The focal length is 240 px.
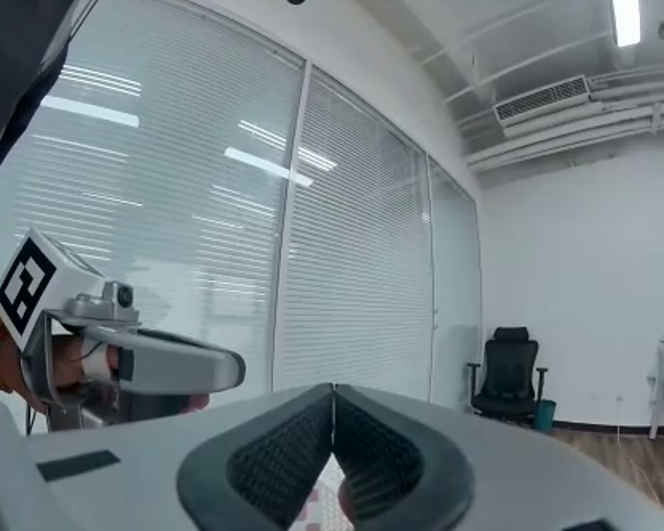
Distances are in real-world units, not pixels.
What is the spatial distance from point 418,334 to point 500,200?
2.07m

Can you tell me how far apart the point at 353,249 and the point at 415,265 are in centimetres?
52.8

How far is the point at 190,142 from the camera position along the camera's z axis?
68.3 cm

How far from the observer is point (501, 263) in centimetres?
226.9

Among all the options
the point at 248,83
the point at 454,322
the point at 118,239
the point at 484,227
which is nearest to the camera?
the point at 118,239

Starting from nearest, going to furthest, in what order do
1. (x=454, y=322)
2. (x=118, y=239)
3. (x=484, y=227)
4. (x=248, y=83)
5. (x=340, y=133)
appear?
(x=118, y=239), (x=248, y=83), (x=340, y=133), (x=454, y=322), (x=484, y=227)

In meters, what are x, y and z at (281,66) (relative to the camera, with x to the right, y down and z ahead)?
(-0.243, -0.940, 0.936)

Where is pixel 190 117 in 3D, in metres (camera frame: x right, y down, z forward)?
(-0.484, -0.506, 0.682)

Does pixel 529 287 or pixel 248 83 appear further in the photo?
pixel 529 287

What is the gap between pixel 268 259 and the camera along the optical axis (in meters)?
0.83

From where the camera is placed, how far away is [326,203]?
1.02 m

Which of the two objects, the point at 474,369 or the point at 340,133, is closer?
the point at 340,133

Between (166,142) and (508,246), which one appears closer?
(166,142)

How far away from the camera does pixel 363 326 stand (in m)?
1.08

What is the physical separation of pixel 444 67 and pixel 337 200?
2131mm

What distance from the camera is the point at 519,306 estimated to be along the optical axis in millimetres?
2068

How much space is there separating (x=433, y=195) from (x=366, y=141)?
28.84 inches

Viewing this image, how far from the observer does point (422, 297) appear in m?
1.43

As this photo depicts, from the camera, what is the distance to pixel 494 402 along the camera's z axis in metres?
1.65

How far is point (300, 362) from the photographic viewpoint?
2.811 feet

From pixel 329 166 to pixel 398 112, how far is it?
2.927 ft

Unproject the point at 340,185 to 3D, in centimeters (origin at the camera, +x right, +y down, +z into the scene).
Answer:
(4.0, -37.3, 109.0)

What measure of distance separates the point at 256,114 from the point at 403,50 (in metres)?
1.94
